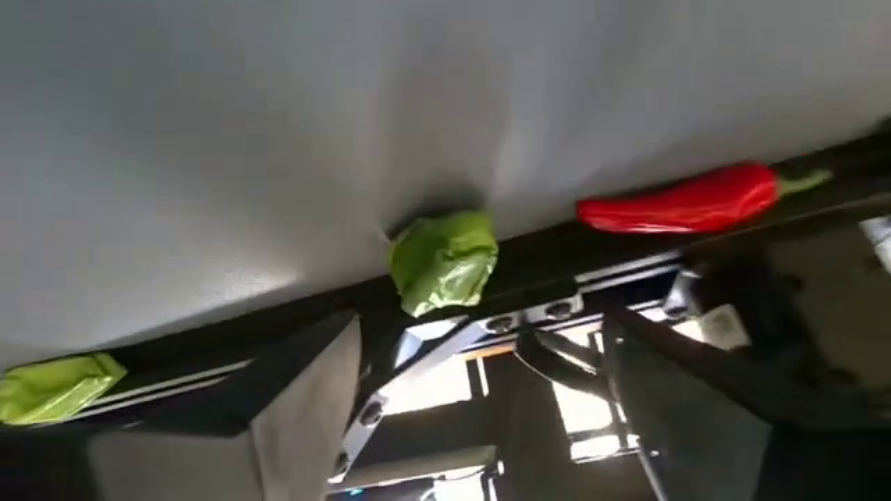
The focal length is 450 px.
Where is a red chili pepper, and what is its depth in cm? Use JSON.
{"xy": [731, 194], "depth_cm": 12.9}
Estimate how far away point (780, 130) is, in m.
0.12
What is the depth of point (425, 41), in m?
0.08
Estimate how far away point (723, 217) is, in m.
0.13
